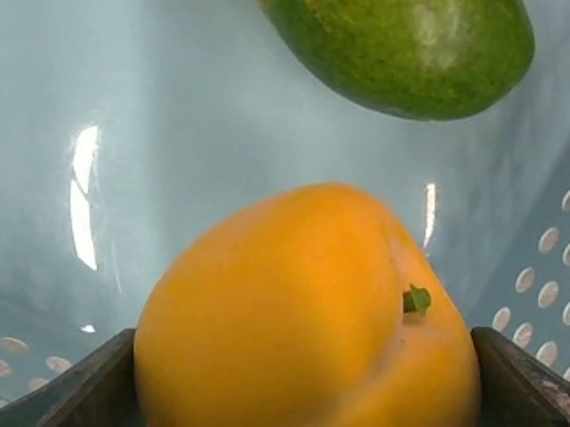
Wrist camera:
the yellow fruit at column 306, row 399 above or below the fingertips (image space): Below.
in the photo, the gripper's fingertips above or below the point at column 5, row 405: Above.
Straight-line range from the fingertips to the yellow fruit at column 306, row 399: 4.2 centimeters.
